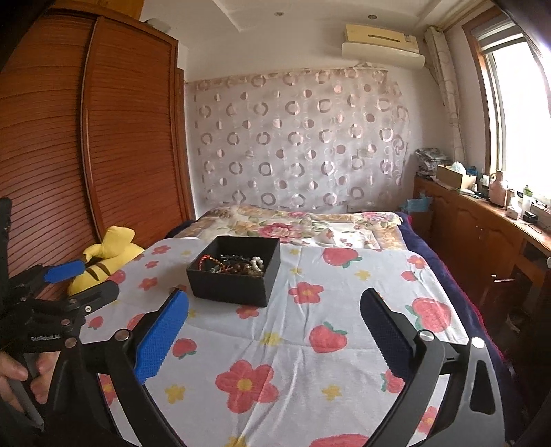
Q1. What is the distance between the camera and the spot at column 345, row 78?
[A] 1.60 m [B] 3.19 m [C] 0.81 m [D] 0.41 m
A1. [A]

Q2. From the camera, how far is the spot at column 276, row 86?
[A] 3.66 m [B] 1.77 m
A2. [B]

Q3. Report the depth value at the spot at column 406, row 106.
[A] 3.39 m [B] 1.57 m
A3. [B]

Q4. Is the spot at column 159, row 87 farther from the camera than the spot at column 238, row 277, or is it the other way around?
[A] the spot at column 159, row 87 [B] the spot at column 238, row 277
A4. [A]

Q5. Check which of the spot at column 434, row 154 and the spot at column 147, row 231 is farther from the camera.
[A] the spot at column 434, row 154 [B] the spot at column 147, row 231
A5. [A]

